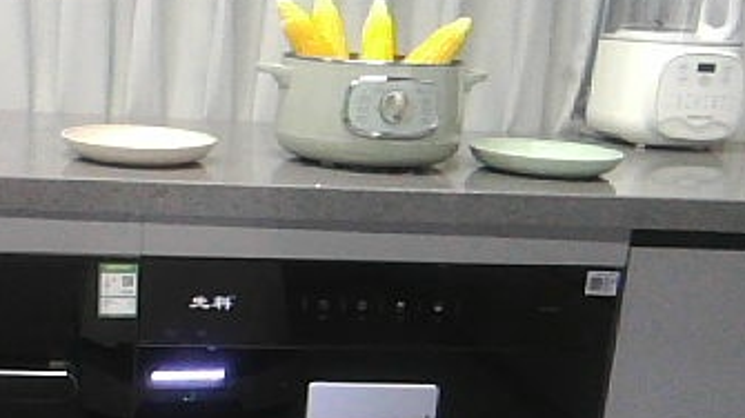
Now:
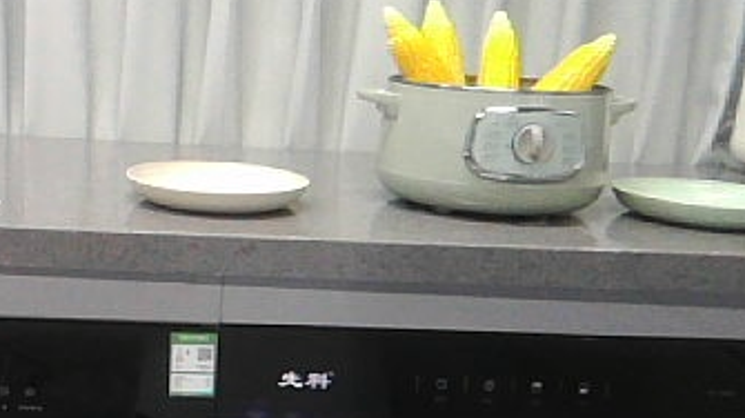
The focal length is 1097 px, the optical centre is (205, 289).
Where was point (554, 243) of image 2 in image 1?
[412, 187]
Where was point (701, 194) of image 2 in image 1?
[540, 149]
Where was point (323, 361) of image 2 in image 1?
[227, 286]
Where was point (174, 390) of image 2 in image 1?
[103, 311]
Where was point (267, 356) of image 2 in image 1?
[180, 283]
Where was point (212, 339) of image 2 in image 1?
[134, 268]
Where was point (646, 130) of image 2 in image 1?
[515, 101]
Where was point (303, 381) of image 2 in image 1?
[210, 303]
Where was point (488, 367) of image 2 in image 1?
[360, 290]
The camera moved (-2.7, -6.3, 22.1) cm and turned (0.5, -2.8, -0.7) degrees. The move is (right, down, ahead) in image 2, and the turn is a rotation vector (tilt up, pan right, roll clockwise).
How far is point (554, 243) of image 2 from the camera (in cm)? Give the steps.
Same point in image 1: (412, 187)
Lens distortion: small
Without the rotation = (412, 187) rotated by (-0.5, 2.8, 0.7) degrees = (469, 199)
Parallax in x = 469 − 554 = -85 px
Pixels from centre = 469 − 205 = 264 px
Depth = (focal length × move right − pixels from centre × move ahead) / parallax = (1097 × (-2.7) − 264 × 22.1) / (-85) = (-2961.9 − 5834.4) / (-85) = -8796.3 / (-85) = 103.5 cm
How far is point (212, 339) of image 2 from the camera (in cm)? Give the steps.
Same point in image 1: (134, 268)
Lens distortion: small
Without the rotation = (134, 268) rotated by (-0.5, 2.8, 0.7) degrees = (188, 277)
Parallax in y = 277 − 339 = -62 px
Pixels from centre = 277 − 289 = -12 px
Depth = (focal length × move down − pixels from centre × move ahead) / parallax = (1097 × (-6.3) − (-12) × 22.1) / (-62) = (-6911.1 − (-265.2)) / (-62) = -6645.9 / (-62) = 107.2 cm
